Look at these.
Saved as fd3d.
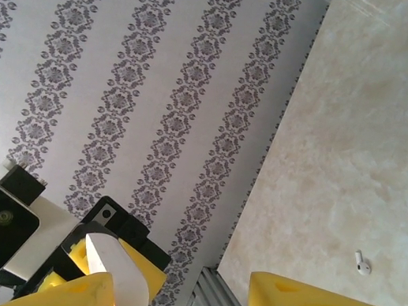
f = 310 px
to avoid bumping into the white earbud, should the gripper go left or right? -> left
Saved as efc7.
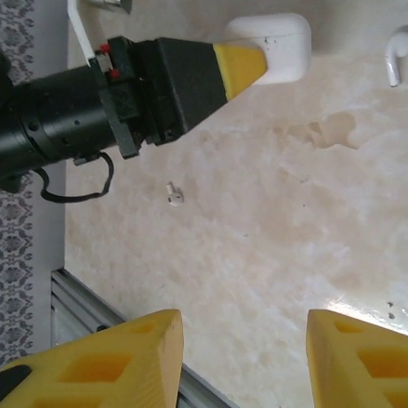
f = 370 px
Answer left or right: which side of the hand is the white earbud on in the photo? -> right
